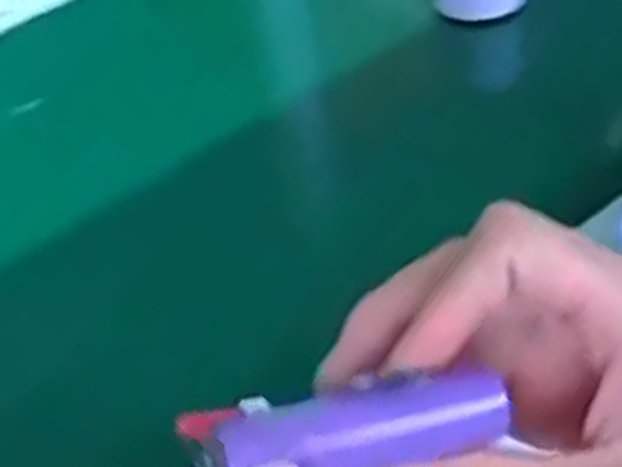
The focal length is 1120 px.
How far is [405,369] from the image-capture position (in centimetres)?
25.4

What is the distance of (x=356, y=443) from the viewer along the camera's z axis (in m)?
0.246

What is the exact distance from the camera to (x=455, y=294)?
0.827 feet

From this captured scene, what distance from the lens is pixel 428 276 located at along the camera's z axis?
0.270 metres

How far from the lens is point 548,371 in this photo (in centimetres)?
27.5

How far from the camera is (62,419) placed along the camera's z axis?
83.7cm

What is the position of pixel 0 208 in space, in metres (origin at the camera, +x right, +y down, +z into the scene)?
(-0.220, -0.018, 0.817)

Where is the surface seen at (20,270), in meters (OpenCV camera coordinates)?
(-0.209, 0.026, 0.830)

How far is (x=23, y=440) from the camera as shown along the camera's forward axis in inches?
31.92

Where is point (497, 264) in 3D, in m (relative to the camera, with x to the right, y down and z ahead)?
(0.041, 0.007, 0.247)

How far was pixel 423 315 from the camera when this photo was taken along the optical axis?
0.255 metres

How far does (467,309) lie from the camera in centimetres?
25.0
